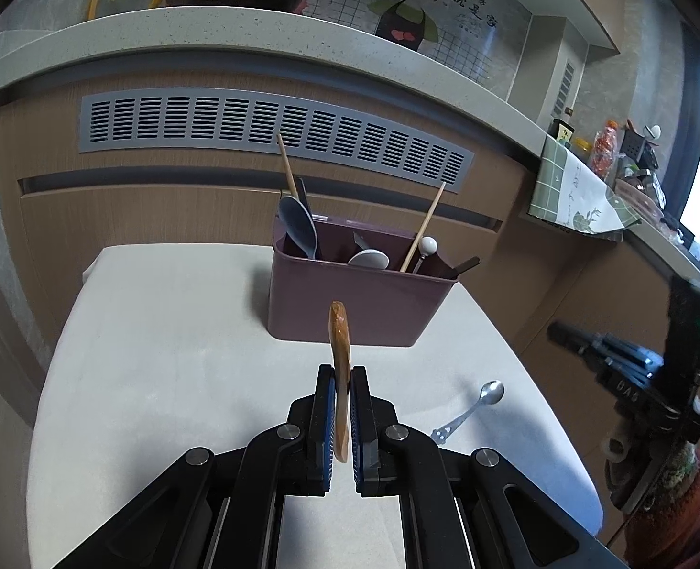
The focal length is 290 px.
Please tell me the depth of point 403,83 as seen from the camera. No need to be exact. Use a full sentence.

In this image, the depth of point 403,83 is roughly 0.31 m.

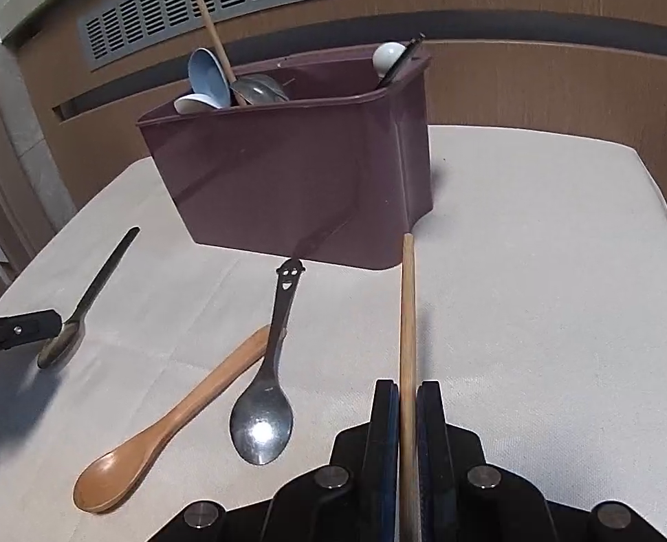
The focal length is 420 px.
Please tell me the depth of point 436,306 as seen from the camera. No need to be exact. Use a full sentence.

In this image, the depth of point 436,306 is roughly 0.21 m.

